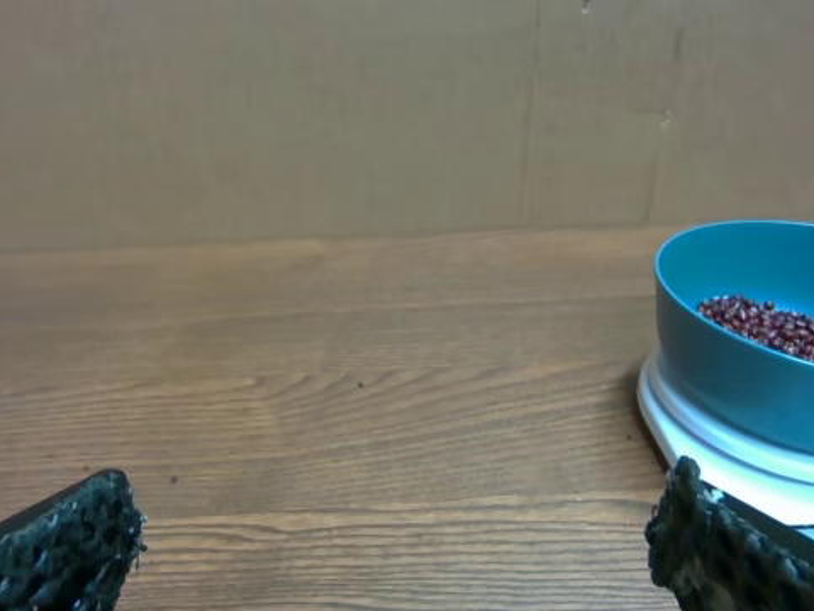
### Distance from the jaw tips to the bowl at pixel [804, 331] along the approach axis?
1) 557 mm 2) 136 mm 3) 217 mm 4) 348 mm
3)

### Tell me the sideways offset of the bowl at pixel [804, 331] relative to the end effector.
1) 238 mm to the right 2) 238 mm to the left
1)

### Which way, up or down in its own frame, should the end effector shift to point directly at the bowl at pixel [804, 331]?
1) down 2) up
1)

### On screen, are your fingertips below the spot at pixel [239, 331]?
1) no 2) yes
2)

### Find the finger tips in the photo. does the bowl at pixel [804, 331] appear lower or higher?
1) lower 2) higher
2)

